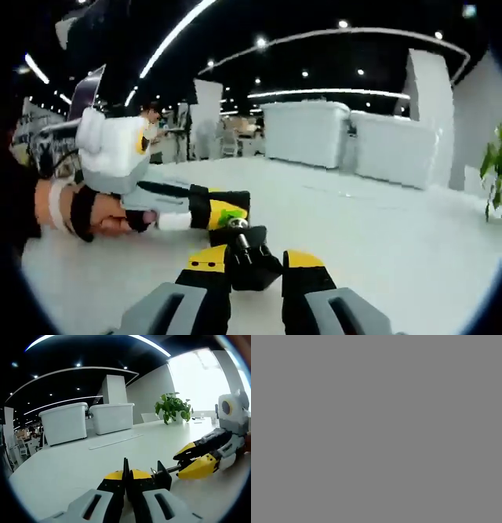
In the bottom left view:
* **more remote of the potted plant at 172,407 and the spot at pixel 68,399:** spot at pixel 68,399
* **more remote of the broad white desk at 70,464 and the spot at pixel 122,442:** spot at pixel 122,442
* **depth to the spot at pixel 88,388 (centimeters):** 357.1
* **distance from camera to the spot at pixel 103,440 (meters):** 0.464
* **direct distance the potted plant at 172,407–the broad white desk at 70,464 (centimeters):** 81.4
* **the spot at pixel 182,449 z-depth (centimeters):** 12.5
